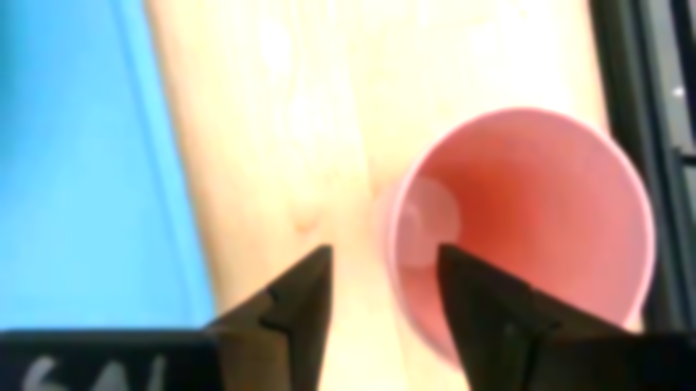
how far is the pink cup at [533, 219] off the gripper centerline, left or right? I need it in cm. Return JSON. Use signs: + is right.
{"right_cm": 6.6}

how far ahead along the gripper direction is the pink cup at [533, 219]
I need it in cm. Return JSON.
{"estimate_cm": 3.9}

